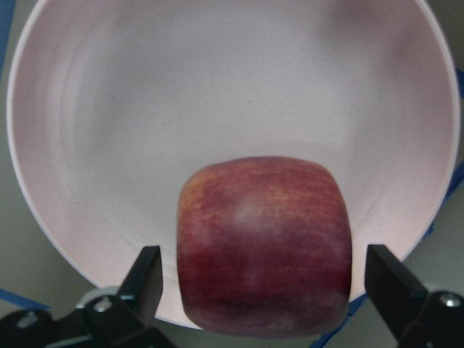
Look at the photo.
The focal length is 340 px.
How far must the arm move sideways so the gripper is aligned with the plate at [134, 93]? Give it in millimetres. No need to be exact. left by 61 mm
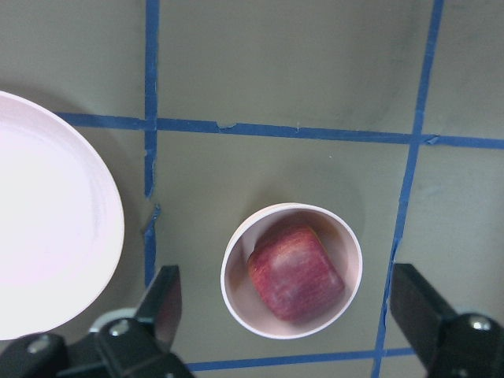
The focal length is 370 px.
How far must the arm move sideways so the gripper is aligned with the plate at [61, 216]? Give it in millimetres. No need to be exact. left by 172 mm
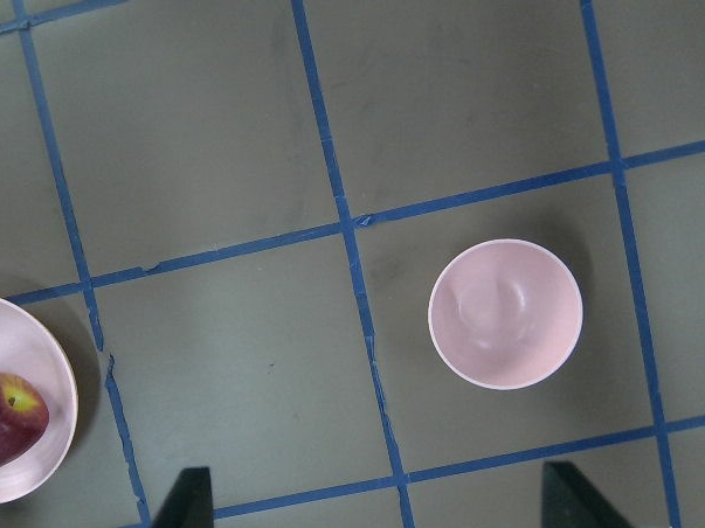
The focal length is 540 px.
How far must the arm move sideways so the gripper is aligned with the bowl at [506, 303]? Give it in millimetres. No need to be exact. right by 133 mm
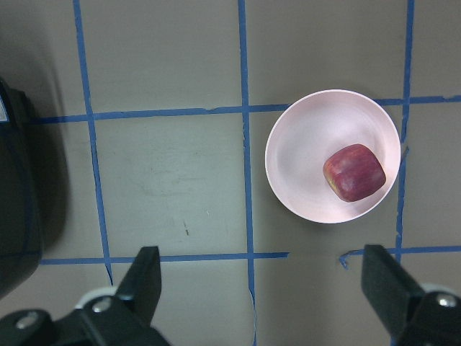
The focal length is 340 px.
How far must the arm move sideways so the gripper is aligned with the apple at [354, 173]? Give it in millimetres. No need to be exact. right by 135 mm
